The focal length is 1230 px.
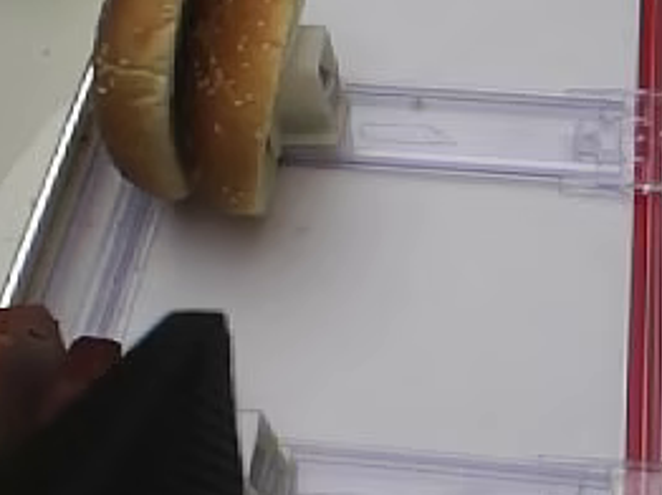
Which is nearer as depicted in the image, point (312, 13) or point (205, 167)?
point (205, 167)

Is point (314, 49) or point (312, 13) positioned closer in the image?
point (314, 49)

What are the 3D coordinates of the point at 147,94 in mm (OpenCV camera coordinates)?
(-49, -41, 339)

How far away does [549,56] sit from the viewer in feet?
1.381

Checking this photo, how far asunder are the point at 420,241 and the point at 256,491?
0.327ft

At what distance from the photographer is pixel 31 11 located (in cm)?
45.9

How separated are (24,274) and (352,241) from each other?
0.098 meters

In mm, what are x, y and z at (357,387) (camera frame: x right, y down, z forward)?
(8, 40, 370)

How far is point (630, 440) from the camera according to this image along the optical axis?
0.350 metres

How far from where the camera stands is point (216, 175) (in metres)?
0.361

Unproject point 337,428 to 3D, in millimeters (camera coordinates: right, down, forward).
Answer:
(2, 51, 365)

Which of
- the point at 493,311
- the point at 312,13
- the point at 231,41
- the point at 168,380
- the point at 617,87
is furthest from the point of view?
the point at 312,13

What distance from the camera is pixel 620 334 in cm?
36.7

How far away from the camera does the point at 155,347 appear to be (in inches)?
4.41

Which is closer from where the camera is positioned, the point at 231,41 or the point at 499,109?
the point at 231,41

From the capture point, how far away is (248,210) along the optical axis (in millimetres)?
374

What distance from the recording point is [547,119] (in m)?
0.408

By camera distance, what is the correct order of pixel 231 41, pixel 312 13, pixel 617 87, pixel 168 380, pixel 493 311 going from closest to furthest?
pixel 168 380
pixel 231 41
pixel 493 311
pixel 617 87
pixel 312 13

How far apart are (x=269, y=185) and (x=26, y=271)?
0.250 ft

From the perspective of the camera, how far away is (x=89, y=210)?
16.27 inches

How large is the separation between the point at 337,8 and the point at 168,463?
0.356 metres

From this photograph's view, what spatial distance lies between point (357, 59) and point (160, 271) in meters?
0.100
